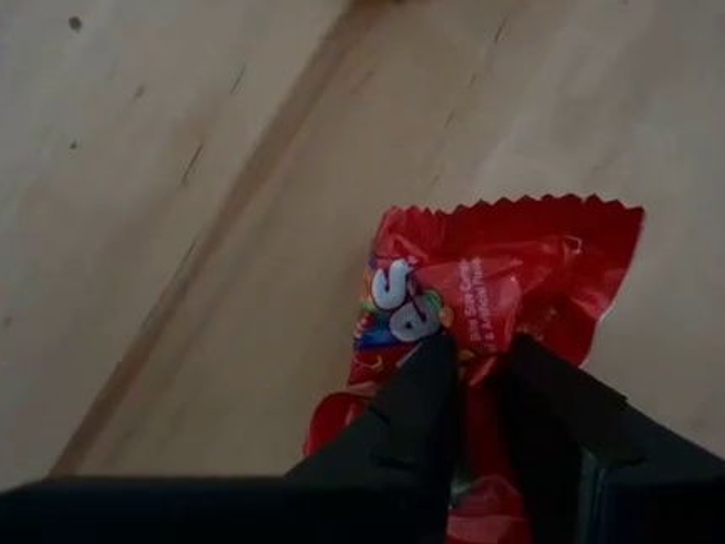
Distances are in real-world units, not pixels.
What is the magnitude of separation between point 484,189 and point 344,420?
0.06 m

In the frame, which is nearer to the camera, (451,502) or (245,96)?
(451,502)

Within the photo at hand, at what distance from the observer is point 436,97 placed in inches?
4.84

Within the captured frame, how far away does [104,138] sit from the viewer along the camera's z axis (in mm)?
121

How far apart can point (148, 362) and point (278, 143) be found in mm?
54

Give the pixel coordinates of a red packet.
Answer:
[493,287]

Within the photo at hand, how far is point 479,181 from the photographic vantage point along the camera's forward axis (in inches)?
4.81

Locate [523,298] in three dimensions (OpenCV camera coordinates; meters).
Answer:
(0.030, 0.005, 0.098)

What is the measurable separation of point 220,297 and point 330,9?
0.07 m

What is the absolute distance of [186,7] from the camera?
0.12 meters

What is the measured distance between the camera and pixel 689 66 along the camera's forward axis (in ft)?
0.41

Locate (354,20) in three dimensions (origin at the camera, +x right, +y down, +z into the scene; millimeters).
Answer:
(-2, -57, 123)

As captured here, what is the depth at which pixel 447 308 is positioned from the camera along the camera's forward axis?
9.9cm

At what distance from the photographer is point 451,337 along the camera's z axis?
99mm

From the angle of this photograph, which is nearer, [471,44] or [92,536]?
[92,536]

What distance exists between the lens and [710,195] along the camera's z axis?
123 millimetres

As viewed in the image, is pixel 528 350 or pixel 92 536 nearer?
pixel 92 536
